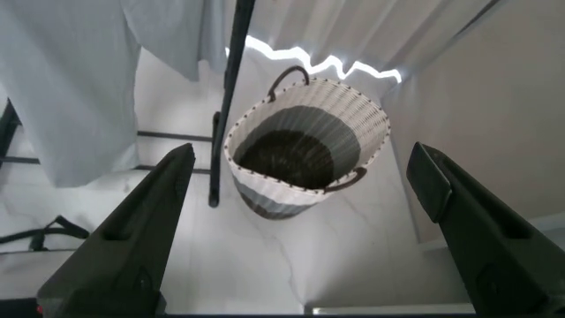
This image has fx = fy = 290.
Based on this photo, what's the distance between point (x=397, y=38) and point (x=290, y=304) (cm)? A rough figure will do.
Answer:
128 centimeters
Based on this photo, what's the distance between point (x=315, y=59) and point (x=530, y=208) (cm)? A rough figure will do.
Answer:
107 centimeters
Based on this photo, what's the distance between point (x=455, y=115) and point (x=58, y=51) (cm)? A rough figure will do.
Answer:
131 centimeters
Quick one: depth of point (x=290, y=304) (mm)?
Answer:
1023 millimeters
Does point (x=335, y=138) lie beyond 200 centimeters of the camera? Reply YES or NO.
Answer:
NO
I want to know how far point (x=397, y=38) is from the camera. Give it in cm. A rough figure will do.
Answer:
137 centimeters
